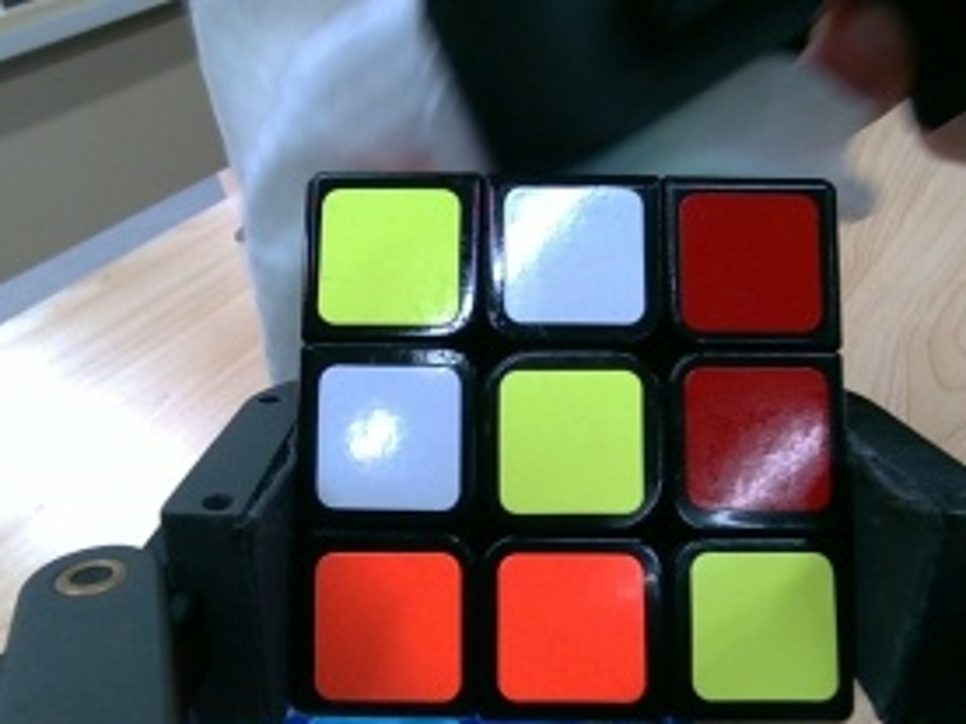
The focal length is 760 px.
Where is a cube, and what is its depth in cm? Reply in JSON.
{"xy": [572, 463], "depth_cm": 8.2}
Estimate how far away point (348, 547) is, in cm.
8.2
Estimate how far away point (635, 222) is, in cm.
8.2
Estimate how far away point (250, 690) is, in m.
0.076
